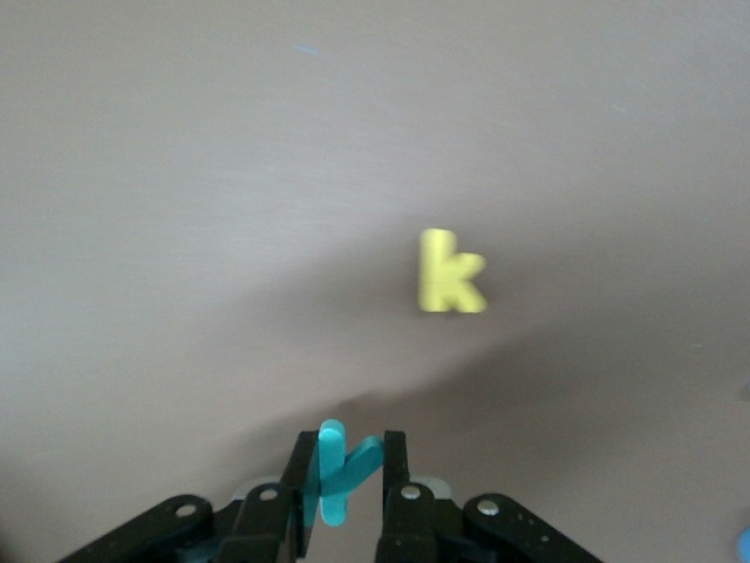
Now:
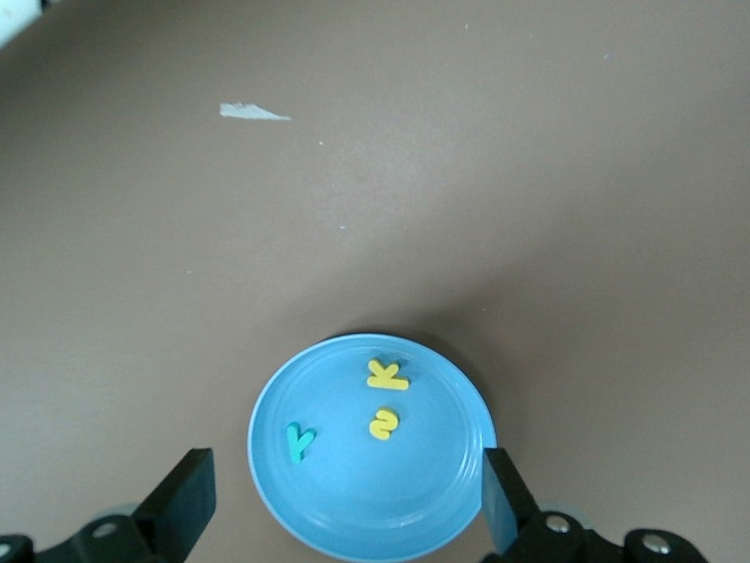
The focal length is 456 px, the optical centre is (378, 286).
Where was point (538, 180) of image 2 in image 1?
[166, 249]
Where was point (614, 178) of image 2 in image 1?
[298, 273]
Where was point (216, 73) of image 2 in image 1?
out of view
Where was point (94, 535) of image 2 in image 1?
on the gripper
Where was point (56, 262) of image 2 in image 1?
out of view
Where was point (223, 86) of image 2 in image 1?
out of view
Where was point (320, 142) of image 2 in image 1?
out of view
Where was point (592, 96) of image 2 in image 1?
[274, 122]
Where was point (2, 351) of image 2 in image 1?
out of view
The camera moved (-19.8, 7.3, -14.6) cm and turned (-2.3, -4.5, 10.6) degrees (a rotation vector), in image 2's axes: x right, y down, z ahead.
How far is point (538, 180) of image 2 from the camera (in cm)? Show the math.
Same point in image 1: (166, 249)
Lens distortion: small
With the camera's turn undone = (166, 249) rotated by (2.3, 4.5, -10.6) degrees = (203, 267)
Shift in x = 203 - 538 = -335 px
Pixels from centre = 203 - 378 = -175 px
Depth = (focal length * move right - pixels from centre * move ahead) / shift = (456 * (-19.8) - (-175) * (-14.6)) / (-335) = (-9028.8 - 2555) / (-335) = -11583.8 / (-335) = 34.6 cm
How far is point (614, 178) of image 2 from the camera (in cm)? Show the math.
Same point in image 1: (298, 273)
Lens distortion: small
With the camera's turn undone = (298, 273) rotated by (2.3, 4.5, -10.6) degrees = (332, 267)
Shift in x = 332 - 614 = -282 px
Pixels from centre = 332 - 378 = -46 px
Depth = (focal length * move right - pixels from centre * move ahead) / shift = (456 * (-19.8) - (-46) * (-14.6)) / (-282) = (-9028.8 - 671.6) / (-282) = -9700.4 / (-282) = 34.4 cm
